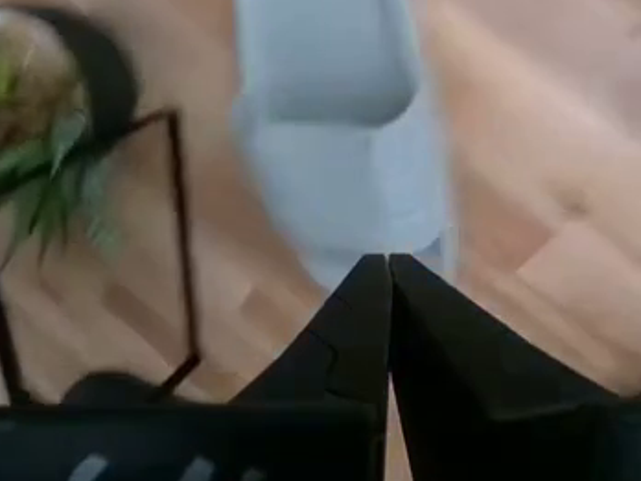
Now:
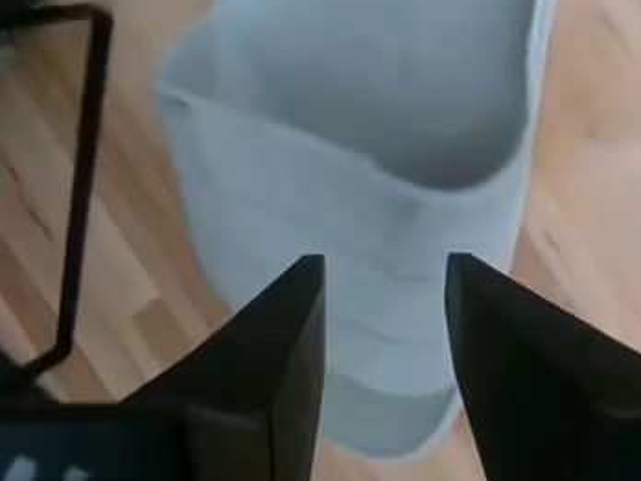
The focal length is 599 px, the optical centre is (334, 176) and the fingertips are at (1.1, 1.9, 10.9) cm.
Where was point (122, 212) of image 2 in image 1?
[215, 236]
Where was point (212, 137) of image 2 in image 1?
[278, 142]
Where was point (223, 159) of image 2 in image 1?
[286, 151]
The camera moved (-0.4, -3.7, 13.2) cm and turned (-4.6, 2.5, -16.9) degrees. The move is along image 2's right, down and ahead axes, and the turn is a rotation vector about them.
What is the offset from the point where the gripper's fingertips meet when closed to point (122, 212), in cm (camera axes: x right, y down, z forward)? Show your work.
In image 1: (215, 236)
Lens distortion: small
With the camera's turn undone = (215, 236) rotated by (4.6, -2.5, 16.9) degrees = (183, 148)
Shift in y = 148 − 212 = -64 px
Pixels from centre = 148 − 176 = -28 px
Depth = (focal length × move down − pixels from centre × move ahead) ÷ shift = (599 × (-3.7) − (-28) × 13.2) ÷ (-64) = (-2216.3 − (-369.6)) ÷ (-64) = -1846.7 ÷ (-64) = 28.9 cm
Right of the camera = (x − centre x) × depth ÷ focal length = (122 − 334) × 28.9 ÷ 599 = -10.2 cm
Down from the camera = (y − centre y) × depth ÷ focal length = (212 − 176) × 28.9 ÷ 599 = 1.7 cm
From the fingertips = (right, down, depth) − fingertips = (-10.2, 1.7, 28.9) − (1.1, 1.9, 10.9) = (-11.3, -0.2, 18.0) cm
Would closing now pinch that exact spot? no
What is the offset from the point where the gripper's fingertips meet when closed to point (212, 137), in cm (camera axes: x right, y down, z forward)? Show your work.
In image 1: (278, 142)
Lens distortion: small
With the camera's turn undone = (278, 142) rotated by (4.6, -2.5, 16.9) degrees = (271, 75)
Shift in y = 75 − 137 = -62 px
Pixels from centre = 75 − 176 = -101 px
Depth = (focal length × move down − pixels from centre × move ahead) ÷ shift = (599 × (-3.7) − (-101) × 13.2) ÷ (-62) = (-2216.3 − (-1333.2)) ÷ (-62) = -883.1 ÷ (-62) = 14.2 cm
Right of the camera = (x − centre x) × depth ÷ focal length = (212 − 334) × 14.2 ÷ 599 = -2.9 cm
Down from the camera = (y − centre y) × depth ÷ focal length = (137 − 176) × 14.2 ÷ 599 = -0.9 cm
From the fingertips = (right, down, depth) − fingertips = (-2.9, -0.9, 14.2) − (1.1, 1.9, 10.9) = (-4.0, -2.8, 3.3) cm
Would closing now pinch that exact spot? no
